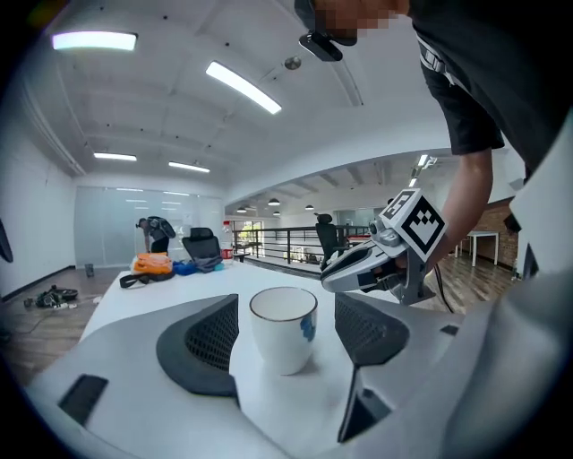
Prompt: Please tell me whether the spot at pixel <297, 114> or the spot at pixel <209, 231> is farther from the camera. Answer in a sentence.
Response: Comparing the spot at pixel <209, 231> and the spot at pixel <297, 114>, the more distant object is the spot at pixel <297, 114>.

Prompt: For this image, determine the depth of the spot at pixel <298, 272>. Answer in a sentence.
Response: Relative to the camera, the spot at pixel <298, 272> sits at a depth of 2.94 m.

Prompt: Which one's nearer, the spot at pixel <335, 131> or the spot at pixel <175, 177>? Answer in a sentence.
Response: Between the spot at pixel <335, 131> and the spot at pixel <175, 177>, the one more in the foreground is the spot at pixel <335, 131>.

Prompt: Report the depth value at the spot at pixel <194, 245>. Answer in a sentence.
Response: The spot at pixel <194, 245> appears at a camera distance of 1.49 m.

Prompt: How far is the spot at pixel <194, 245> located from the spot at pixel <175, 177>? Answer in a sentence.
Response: The spot at pixel <194, 245> and the spot at pixel <175, 177> sit about 4.25 m from each other.

